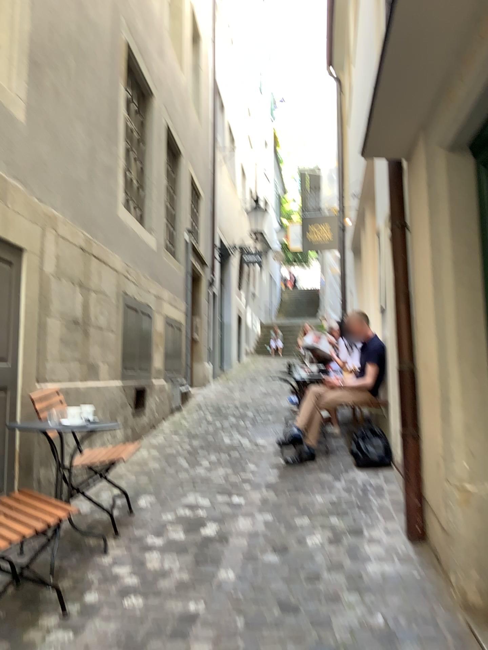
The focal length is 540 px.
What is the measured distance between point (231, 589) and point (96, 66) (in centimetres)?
412

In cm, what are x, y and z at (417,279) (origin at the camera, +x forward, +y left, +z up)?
(309, -98, 25)

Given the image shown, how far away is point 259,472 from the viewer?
15.6ft

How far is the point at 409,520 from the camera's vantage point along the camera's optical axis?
10.3ft

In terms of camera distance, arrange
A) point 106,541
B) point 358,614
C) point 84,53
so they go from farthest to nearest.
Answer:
1. point 84,53
2. point 106,541
3. point 358,614

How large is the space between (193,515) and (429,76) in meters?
2.97

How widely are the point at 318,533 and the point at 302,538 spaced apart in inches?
4.5

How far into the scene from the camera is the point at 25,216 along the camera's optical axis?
11.0ft

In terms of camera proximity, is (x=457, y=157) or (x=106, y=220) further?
(x=106, y=220)

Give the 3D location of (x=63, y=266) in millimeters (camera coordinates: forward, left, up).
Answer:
(3961, 1327, 414)

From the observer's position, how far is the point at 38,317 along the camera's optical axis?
3.51 meters

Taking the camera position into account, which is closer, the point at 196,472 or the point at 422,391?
the point at 422,391

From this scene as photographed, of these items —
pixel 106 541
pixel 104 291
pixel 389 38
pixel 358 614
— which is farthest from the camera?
pixel 104 291

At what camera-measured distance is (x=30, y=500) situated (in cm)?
267

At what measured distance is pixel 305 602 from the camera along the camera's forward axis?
252 cm

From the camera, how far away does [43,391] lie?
9.94 ft

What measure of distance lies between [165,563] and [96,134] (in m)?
3.47

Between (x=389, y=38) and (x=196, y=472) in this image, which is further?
(x=196, y=472)

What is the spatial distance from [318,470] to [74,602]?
8.66ft

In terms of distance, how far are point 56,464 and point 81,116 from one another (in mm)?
2756

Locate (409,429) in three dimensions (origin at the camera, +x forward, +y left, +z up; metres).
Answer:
(3.19, -0.97, -0.62)

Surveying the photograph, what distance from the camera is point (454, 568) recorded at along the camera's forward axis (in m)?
2.52

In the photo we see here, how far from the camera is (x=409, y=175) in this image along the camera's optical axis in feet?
10.4
